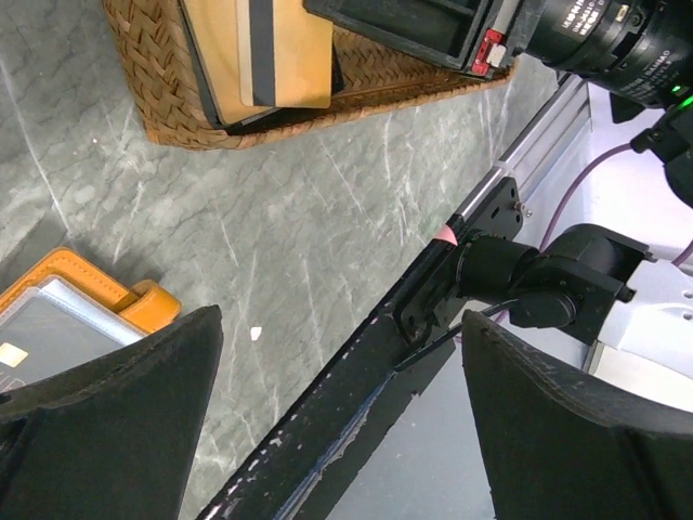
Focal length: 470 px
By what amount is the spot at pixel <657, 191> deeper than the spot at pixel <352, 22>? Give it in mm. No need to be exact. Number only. 359
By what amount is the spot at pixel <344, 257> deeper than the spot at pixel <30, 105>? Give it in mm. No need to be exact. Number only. 149
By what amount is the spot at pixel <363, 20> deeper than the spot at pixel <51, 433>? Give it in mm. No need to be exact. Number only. 155
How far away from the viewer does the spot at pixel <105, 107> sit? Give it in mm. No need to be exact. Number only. 219
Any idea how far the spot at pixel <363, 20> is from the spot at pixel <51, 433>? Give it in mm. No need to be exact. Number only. 215
